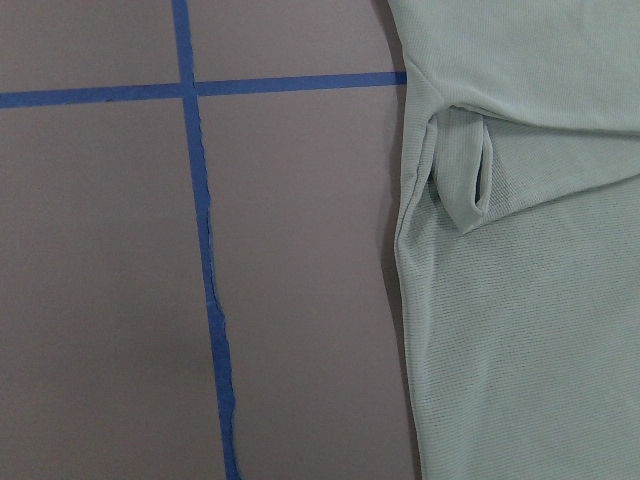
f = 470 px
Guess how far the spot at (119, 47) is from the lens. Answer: Somewhere near 29.1 centimetres.
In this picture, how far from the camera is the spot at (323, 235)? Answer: Around 29.0 centimetres.
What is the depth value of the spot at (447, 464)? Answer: It's about 27.2 centimetres away.
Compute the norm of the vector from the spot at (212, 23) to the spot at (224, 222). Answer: About 13.5 centimetres, straight-line.
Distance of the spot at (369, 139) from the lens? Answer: I'd say 30.9 centimetres.
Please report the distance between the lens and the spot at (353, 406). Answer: I'd say 27.2 centimetres.
